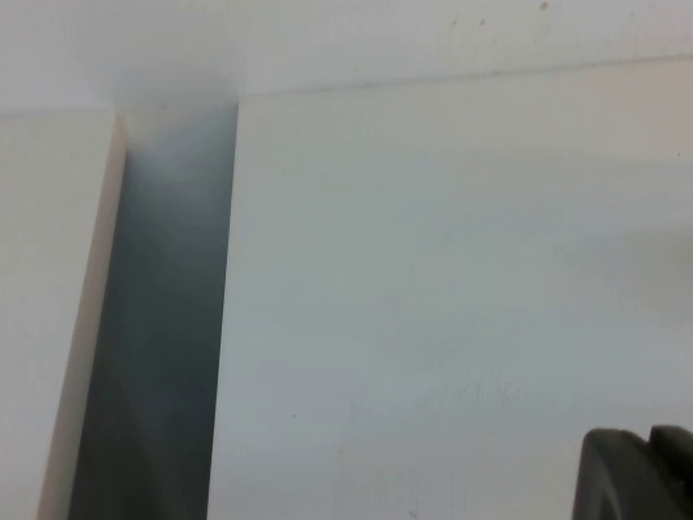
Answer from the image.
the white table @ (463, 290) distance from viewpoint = 0.407 m
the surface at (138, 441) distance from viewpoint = 0.823 m
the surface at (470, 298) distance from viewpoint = 0.401 m
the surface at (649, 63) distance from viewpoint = 0.597 m
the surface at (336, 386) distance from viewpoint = 0.357 m
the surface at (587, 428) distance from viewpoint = 0.332 m
